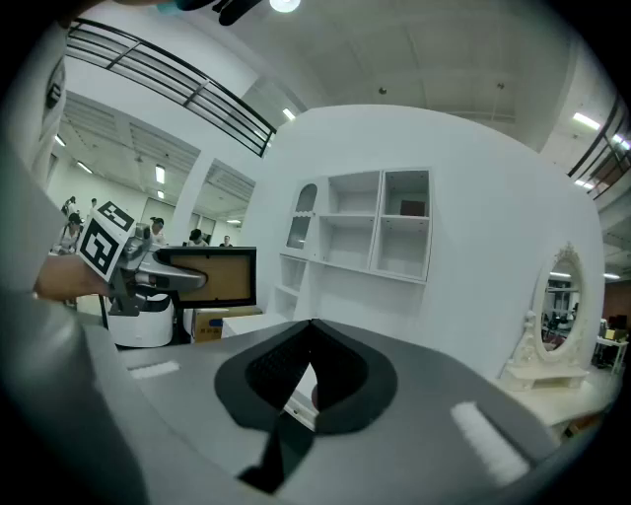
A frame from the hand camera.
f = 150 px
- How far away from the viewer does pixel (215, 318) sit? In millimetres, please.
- 1021 mm.
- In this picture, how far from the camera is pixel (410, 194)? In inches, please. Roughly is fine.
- 36 in or so.
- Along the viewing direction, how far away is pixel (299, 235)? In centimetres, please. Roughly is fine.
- Estimated at 110 cm.
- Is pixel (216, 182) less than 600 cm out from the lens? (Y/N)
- Y
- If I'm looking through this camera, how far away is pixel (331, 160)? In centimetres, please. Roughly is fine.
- 139 cm, roughly.
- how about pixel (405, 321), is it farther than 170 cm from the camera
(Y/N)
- N
